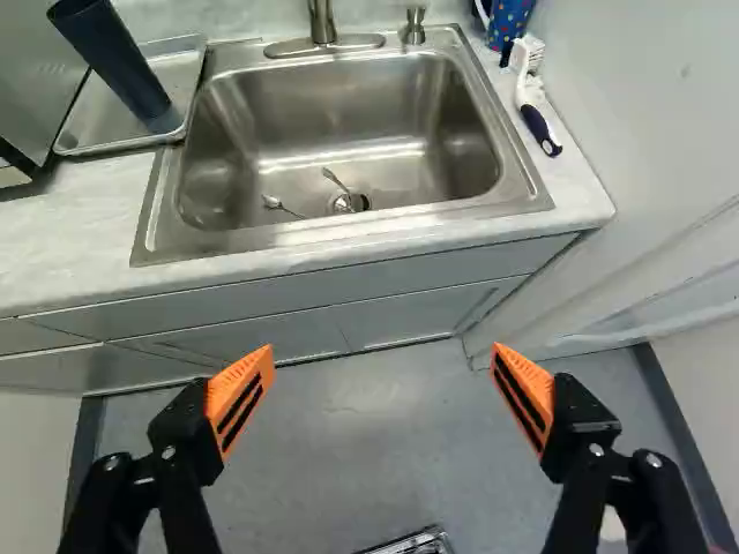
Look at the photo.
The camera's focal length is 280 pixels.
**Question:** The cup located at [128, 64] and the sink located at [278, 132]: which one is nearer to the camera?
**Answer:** the cup

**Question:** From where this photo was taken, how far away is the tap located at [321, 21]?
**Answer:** 55 centimetres

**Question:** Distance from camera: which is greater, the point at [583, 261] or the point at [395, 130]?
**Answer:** the point at [395, 130]

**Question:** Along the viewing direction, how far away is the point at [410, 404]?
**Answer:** 111 centimetres

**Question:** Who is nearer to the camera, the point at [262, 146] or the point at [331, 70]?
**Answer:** the point at [331, 70]

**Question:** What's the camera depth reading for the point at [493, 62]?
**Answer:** 57 centimetres

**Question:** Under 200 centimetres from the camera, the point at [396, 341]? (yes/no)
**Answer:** yes

